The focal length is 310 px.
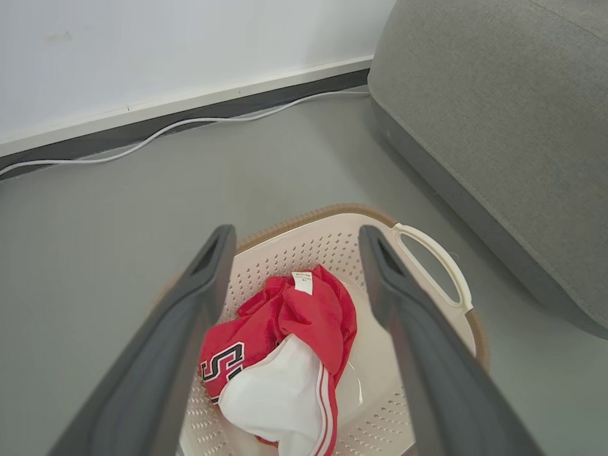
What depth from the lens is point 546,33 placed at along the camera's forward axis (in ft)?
1.00

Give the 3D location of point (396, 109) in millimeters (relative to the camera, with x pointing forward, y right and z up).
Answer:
(492, 146, 188)

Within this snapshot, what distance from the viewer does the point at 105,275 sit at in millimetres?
394

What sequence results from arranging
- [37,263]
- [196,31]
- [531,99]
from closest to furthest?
[531,99], [37,263], [196,31]

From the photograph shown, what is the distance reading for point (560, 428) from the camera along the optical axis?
375 mm

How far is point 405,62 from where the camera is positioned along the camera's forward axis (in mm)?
448

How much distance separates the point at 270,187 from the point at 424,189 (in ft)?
0.89

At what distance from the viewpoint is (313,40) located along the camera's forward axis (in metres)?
0.56

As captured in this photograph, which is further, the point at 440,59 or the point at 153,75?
the point at 153,75

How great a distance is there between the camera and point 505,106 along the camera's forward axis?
35.0 centimetres

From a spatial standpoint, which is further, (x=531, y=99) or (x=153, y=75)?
(x=153, y=75)

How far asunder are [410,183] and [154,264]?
1.450 ft

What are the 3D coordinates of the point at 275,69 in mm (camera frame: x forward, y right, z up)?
(572, -53, 301)

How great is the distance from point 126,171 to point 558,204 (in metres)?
0.59

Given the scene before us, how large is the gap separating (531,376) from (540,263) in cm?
15.3

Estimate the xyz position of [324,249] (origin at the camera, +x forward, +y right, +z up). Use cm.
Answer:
(38.5, 2.5, -2.7)

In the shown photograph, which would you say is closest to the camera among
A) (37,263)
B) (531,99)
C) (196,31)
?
(531,99)

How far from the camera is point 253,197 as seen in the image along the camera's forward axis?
497 mm

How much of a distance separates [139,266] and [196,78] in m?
0.32

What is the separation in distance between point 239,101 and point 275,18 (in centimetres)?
15.2

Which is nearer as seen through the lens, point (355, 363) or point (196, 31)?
point (355, 363)

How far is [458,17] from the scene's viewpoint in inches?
14.38

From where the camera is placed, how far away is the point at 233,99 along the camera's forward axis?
0.56 m
